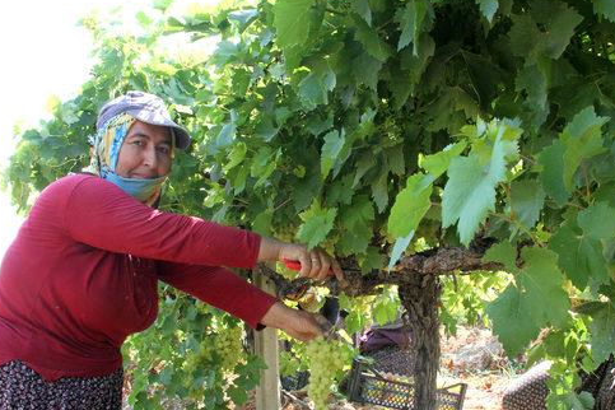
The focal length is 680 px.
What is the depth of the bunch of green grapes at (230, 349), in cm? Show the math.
Edge pixels: (229, 327), (231, 371)
Real size ~ 21.9 cm
Size in pixels = sqrt((231 - 229)**2 + (371 - 327)**2) = 44 px
Depth = focal length * real size / size in pixels = 680 * 21.9 / 44 = 338.5 cm
